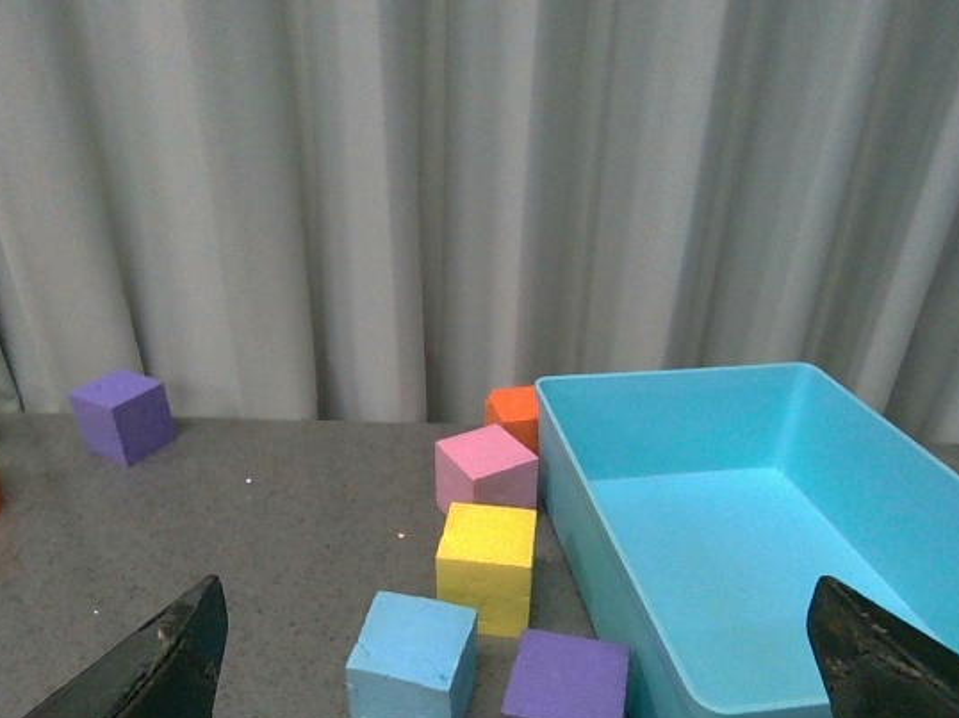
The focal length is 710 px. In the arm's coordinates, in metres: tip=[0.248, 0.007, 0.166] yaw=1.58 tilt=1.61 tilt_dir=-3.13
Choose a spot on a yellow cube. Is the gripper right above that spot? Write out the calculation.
Yellow cube: at (485, 556)
Spot straight below the gripper: below the picture
Error right in the picture ≈ 0.011 m
Error up in the picture ≈ 0.276 m
Picture right, in the arm's axes = (cos(yaw), sin(yaw)) = (cos(1.58), sin(1.58)) = (-0.009, 1.000)
Picture up, in the arm's axes = (-sin(yaw), cos(yaw)) = (-1.000, -0.009)
Move = error right · picture right + error up · picture up = 0.011 · (-0.009, 1.000) + 0.276 · (-1.000, -0.009) = (-0.276, 0.009) m
Target = tip + move = (0.248, 0.007) + (-0.276, 0.009) = (-0.028, 0.016) m
Distance to move = √((-0.276)² + 0.009²) = 0.276 m
Lined up (within 0.02 m)? 0.276 ≥ 0.02, so no
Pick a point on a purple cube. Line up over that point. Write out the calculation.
Purple cube: at (564, 704)
Spot straight below the gripper: below the picture
Error right in the picture ≈ 0.044 m
Error up in the picture ≈ 0.169 m
Picture right, in the arm's axes = (cos(yaw), sin(yaw)) = (cos(1.58), sin(1.58)) = (-0.009, 1.000)
Picture up, in the arm's axes = (-sin(yaw), cos(yaw)) = (-1.000, -0.009)
Move = error right · picture right + error up · picture up = 0.044 · (-0.009, 1.000) + 0.169 · (-1.000, -0.009) = (-0.169, 0.042) m
Target = tip + move = (0.248, 0.007) + (-0.169, 0.042) = (0.079, 0.049) m
Distance to move = √((-0.169)² + 0.042²) = 0.174 m
Lined up to begin with (within 0.02 m)? 0.174 ≥ 0.02, so no
